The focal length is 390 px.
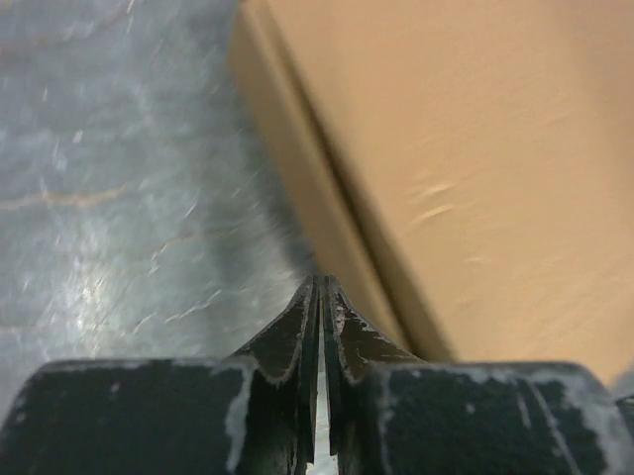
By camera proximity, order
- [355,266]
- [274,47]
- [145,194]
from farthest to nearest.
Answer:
[145,194] > [355,266] > [274,47]

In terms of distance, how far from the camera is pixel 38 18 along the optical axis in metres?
0.17

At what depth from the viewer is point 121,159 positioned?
0.18 meters

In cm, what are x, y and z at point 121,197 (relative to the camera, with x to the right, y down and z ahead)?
(-9.6, -1.9, 18.3)

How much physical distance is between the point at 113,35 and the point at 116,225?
0.298ft

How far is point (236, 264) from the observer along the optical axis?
20.2cm

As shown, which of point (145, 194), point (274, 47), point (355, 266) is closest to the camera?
point (274, 47)

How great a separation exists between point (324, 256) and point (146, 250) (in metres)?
0.09

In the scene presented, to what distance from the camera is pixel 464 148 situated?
0.16 meters

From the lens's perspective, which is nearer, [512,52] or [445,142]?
[445,142]

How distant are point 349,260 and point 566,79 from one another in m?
0.14

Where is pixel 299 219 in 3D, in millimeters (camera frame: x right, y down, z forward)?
(-13, -10, 212)

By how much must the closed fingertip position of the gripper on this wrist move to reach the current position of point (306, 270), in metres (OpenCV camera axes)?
(-0.007, 0.000, 0.066)

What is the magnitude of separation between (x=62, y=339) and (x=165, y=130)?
109 millimetres

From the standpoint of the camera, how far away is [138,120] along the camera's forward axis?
186 mm

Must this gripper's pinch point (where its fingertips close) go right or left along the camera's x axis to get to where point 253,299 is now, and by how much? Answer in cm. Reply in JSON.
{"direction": "left", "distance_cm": 3.5}

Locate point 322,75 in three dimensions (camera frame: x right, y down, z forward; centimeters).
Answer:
(0.0, -6.0, 14.3)

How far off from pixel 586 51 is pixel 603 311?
0.13m

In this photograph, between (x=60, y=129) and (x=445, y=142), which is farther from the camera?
(x=60, y=129)

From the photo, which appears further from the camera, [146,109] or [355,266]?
[146,109]

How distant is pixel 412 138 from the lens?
0.492 ft

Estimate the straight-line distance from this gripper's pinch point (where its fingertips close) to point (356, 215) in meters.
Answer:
0.03

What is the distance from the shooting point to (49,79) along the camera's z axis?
17.3cm

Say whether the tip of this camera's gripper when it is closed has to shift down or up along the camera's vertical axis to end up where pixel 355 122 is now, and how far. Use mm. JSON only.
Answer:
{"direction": "up", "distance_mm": 62}

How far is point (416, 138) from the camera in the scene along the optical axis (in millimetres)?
150

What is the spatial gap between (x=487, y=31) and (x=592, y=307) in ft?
0.43

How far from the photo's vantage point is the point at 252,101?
0.636ft
